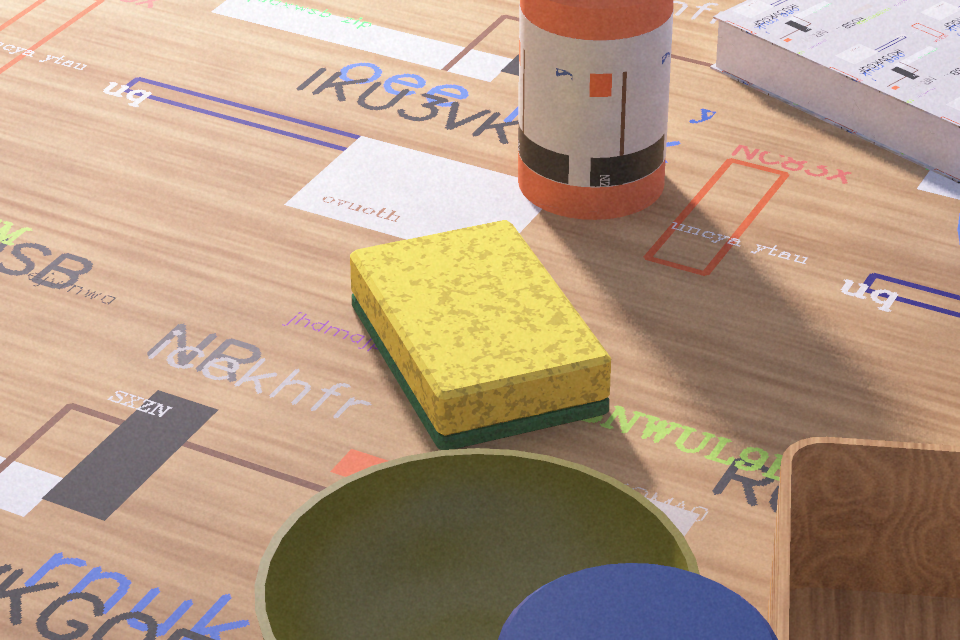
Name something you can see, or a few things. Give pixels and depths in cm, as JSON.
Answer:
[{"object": "sponge", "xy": [479, 334], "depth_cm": 84.1}]

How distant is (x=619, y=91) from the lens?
36.20 inches

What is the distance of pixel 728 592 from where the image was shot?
0.577m

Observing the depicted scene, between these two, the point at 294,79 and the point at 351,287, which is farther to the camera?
the point at 294,79

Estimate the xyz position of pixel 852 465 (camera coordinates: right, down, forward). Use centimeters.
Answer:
(11.4, 4.4, 73.4)

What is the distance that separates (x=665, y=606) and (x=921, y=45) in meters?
0.502

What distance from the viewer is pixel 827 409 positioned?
2.778 ft

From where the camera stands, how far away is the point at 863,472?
735 mm

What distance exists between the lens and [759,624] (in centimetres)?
56.8

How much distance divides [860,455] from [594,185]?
24.1cm

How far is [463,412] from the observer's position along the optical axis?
0.819 m

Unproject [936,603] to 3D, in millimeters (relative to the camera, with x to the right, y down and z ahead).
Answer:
(144, 89, 757)

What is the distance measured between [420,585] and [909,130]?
1.115 feet

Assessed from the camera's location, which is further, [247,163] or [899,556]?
[247,163]

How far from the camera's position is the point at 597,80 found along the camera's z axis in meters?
0.915

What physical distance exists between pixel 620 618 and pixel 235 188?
17.31 inches

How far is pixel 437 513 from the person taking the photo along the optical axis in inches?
30.10

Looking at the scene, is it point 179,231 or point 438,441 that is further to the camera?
point 179,231
